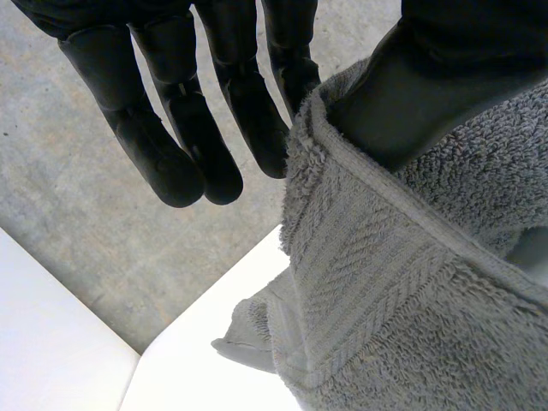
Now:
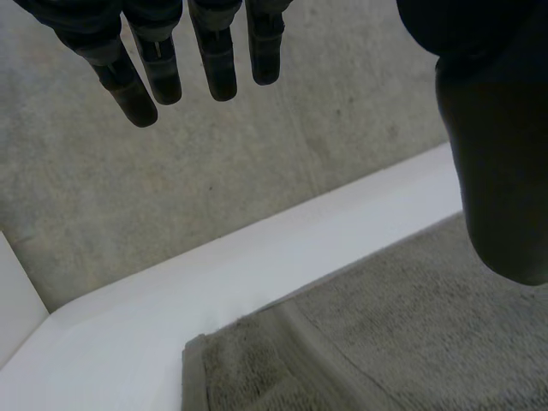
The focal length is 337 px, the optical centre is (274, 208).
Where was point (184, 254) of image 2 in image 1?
[237, 270]
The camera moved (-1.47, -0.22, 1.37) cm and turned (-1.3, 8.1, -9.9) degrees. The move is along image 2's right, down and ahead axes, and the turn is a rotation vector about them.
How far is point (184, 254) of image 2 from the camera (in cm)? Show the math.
In image 1: (237, 270)
Lens distortion: small
With the camera's turn undone = (237, 270) rotated by (1.3, -8.1, 9.9) degrees = (178, 252)
Parallax in x = 178 − 184 = -6 px, too small to triangulate
Depth ≈ 62.0 cm
